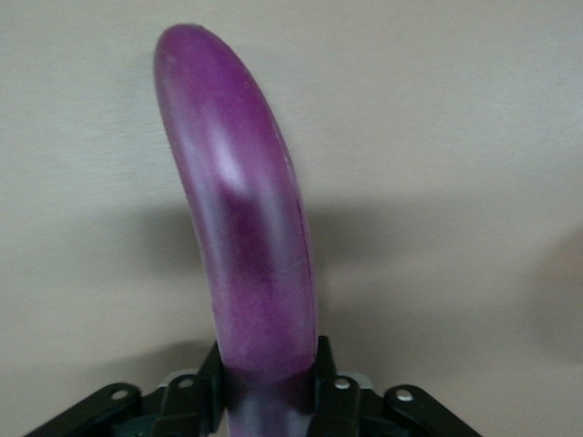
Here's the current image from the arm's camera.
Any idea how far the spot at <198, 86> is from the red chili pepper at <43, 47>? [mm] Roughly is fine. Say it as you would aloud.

Not in the image.

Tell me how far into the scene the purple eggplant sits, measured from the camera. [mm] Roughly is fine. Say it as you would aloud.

One hundred nine millimetres.

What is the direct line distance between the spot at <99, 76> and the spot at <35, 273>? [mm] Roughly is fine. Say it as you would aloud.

Eighty-one millimetres.

